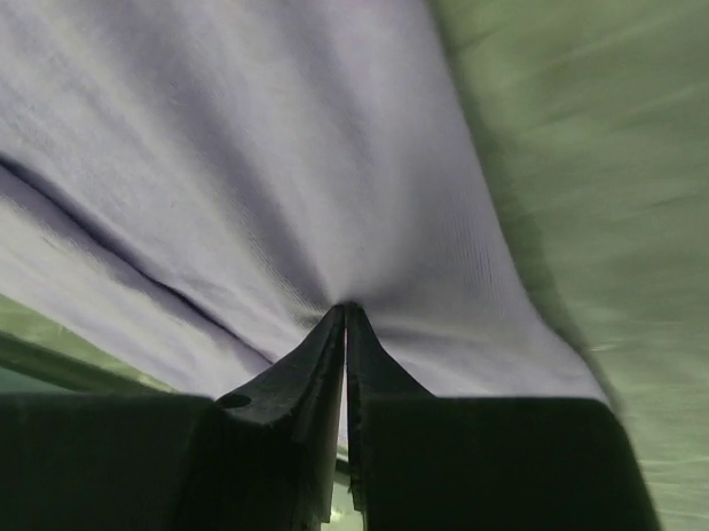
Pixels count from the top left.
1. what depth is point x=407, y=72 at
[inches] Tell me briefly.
From where the picture was taken, point x=407, y=72 is about 2.9 inches away.
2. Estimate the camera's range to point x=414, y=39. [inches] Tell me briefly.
The depth of point x=414, y=39 is 2.7 inches.
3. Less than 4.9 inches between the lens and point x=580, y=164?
Yes.
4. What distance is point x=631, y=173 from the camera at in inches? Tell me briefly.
In camera coordinates, point x=631, y=173 has a depth of 3.1 inches.
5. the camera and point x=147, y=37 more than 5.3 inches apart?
No.
